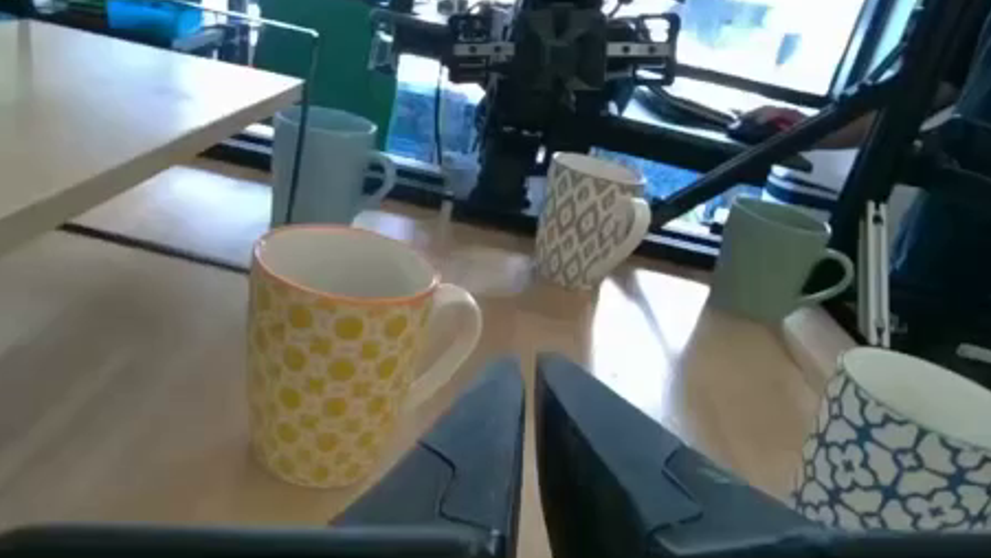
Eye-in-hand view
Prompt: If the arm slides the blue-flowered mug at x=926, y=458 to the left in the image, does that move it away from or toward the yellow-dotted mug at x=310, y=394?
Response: toward

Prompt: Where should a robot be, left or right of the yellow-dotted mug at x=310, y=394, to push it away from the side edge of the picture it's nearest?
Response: left

